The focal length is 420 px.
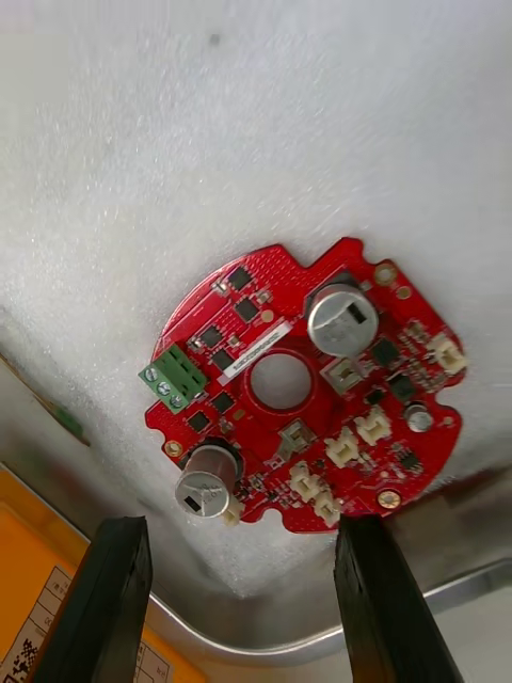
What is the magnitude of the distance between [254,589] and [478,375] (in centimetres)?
11.2

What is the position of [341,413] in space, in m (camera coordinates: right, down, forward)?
(0.028, 0.024, 0.124)

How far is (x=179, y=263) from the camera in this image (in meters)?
0.121

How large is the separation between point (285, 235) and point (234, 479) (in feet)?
0.238

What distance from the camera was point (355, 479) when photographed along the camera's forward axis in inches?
5.04

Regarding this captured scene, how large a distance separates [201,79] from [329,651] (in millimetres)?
178

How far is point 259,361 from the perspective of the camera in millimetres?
124

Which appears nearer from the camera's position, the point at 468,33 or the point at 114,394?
the point at 468,33

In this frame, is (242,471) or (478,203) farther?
(242,471)

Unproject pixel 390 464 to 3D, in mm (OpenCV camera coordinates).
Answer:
(44, 40, 125)

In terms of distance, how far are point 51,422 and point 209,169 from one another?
0.098 metres

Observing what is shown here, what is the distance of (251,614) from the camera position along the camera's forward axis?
151 millimetres

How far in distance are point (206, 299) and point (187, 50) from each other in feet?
0.207

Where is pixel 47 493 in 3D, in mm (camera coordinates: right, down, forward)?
(-74, 61, 155)

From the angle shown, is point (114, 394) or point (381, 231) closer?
point (381, 231)

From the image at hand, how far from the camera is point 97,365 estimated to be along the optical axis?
0.134 metres

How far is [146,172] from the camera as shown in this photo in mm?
113

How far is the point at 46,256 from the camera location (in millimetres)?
123

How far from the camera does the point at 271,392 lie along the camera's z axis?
0.418 ft

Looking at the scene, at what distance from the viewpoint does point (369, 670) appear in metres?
0.073
